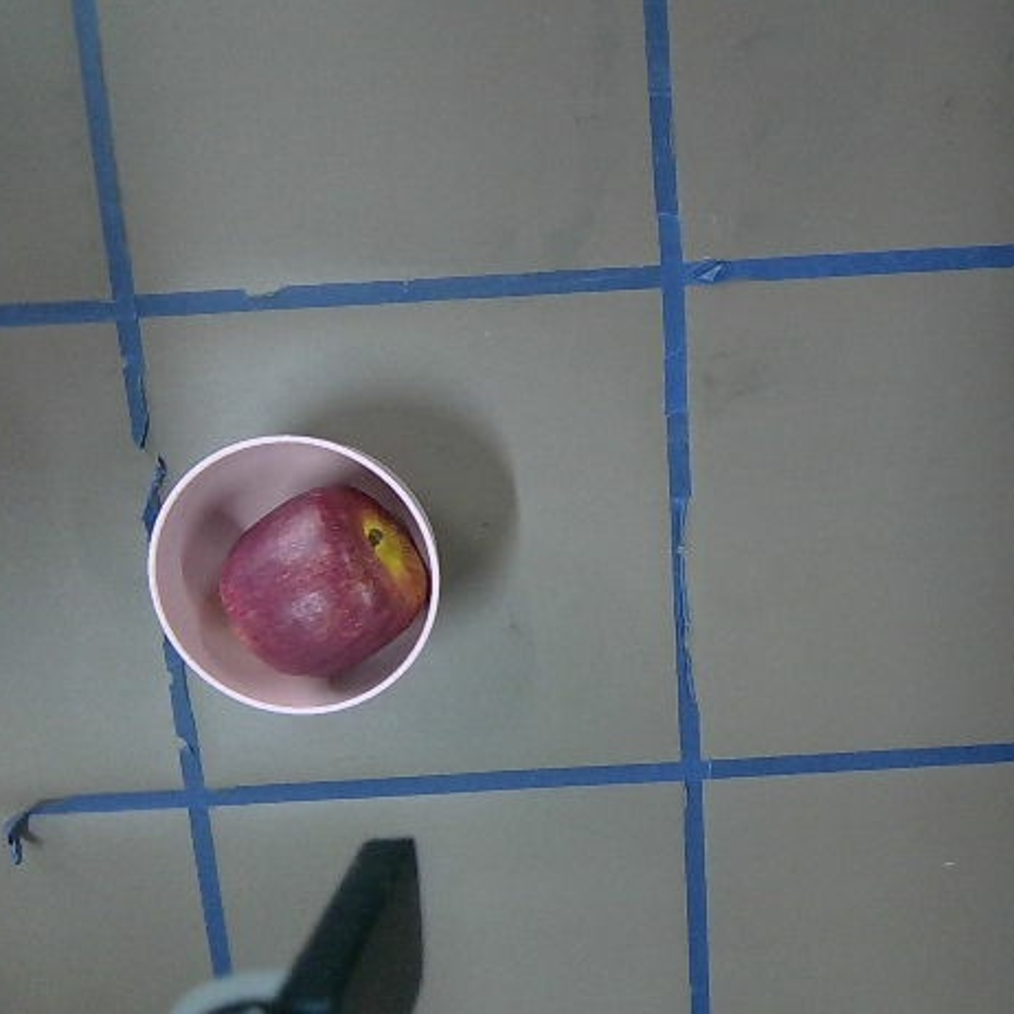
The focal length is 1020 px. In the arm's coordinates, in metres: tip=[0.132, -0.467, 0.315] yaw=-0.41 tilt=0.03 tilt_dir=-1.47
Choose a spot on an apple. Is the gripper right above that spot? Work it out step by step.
Apple: at (323, 580)
Spot straight below the gripper: (668, 526)
Offset right in the picture ~ -0.144 m
Offset up in the picture ~ -0.010 m
Picture right, in the arm's axes = (cos(yaw), sin(yaw)) = (cos(-0.41), sin(-0.41)) = (0.917, -0.399)
Picture up, in the arm's axes = (-sin(yaw), cos(yaw)) = (0.399, 0.917)
Move = offset right * picture right + offset up * picture up = -0.144 * (0.917, -0.399) + (-0.010) * (0.399, 0.917) = (-0.136, 0.048) m
Goal = tip + move = (0.132, -0.467) + (-0.136, 0.048) = (-0.004, -0.419) m
Length of the move = sqrt((-0.136)**2 + 0.048**2) = 0.144 m
Lined up (within 0.02 m)? 0.144 >= 0.02, so no
